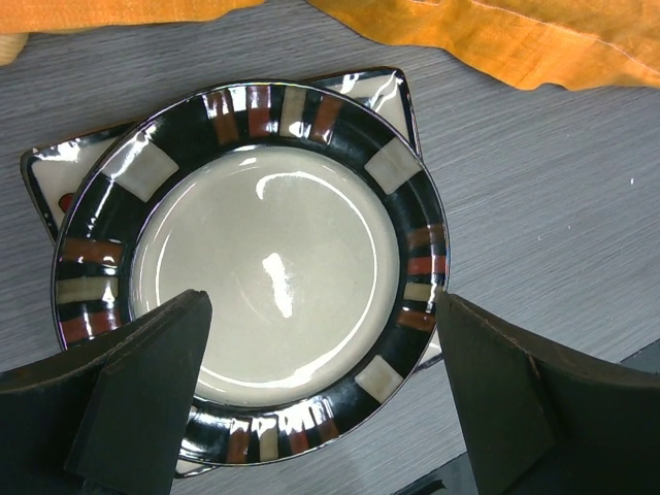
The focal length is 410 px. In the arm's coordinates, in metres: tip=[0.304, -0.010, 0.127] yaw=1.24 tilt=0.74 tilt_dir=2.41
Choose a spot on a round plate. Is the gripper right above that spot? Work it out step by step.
Round plate: at (258, 268)
Going straight down, the gripper lands at: (268, 249)
Error right in the image ~ -0.006 m
Error up in the image ~ -0.011 m
Image right, in the arm's axes = (cos(yaw), sin(yaw)) = (cos(1.24), sin(1.24)) = (0.325, 0.946)
Image up, in the arm's axes = (-sin(yaw), cos(yaw)) = (-0.946, 0.325)
Move = error right * image right + error up * image up = -0.006 * (0.325, 0.946) + (-0.011) * (-0.946, 0.325) = (0.008, -0.009) m
New position = tip + move = (0.304, -0.010) + (0.008, -0.009) = (0.312, -0.019) m
Distance to move = sqrt(0.008**2 + (-0.009)**2) = 0.012 m
Lined up (within 0.02 m)? 0.012 < 0.02, so yes
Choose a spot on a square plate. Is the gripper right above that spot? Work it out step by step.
Square plate: at (387, 88)
Going straight down, the gripper lands at: (268, 249)
Error right in the image ~ 0.074 m
Error up in the image ~ 0.093 m
Image right, in the arm's axes = (cos(yaw), sin(yaw)) = (cos(1.24), sin(1.24)) = (0.325, 0.946)
Image up, in the arm's axes = (-sin(yaw), cos(yaw)) = (-0.946, 0.325)
Move = error right * image right + error up * image up = 0.074 * (0.325, 0.946) + 0.093 * (-0.946, 0.325) = (-0.064, 0.100) m
New position = tip + move = (0.304, -0.010) + (-0.064, 0.100) = (0.240, 0.090) m
Distance to move = sqrt((-0.064)**2 + 0.100**2) = 0.119 m
Lined up (within 0.02 m)? 0.119 >= 0.02, so no
